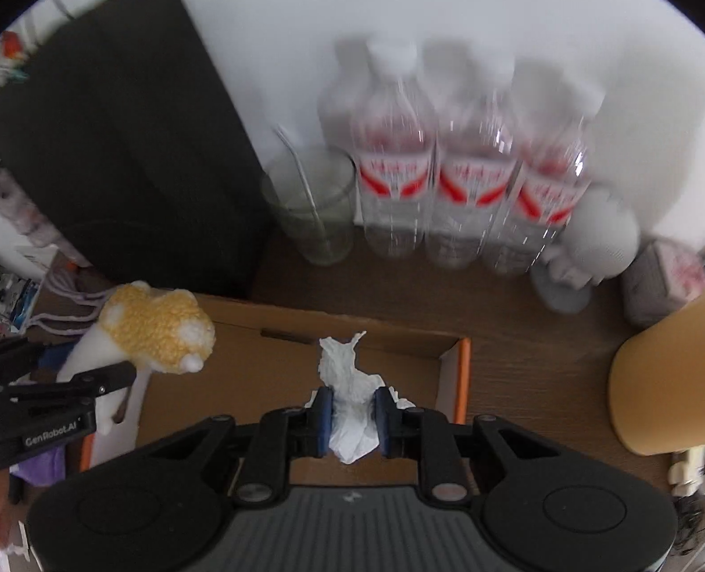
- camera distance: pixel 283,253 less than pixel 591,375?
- No
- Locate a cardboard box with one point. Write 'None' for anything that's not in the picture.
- 272,370
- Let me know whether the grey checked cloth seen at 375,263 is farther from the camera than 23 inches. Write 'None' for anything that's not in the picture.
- None
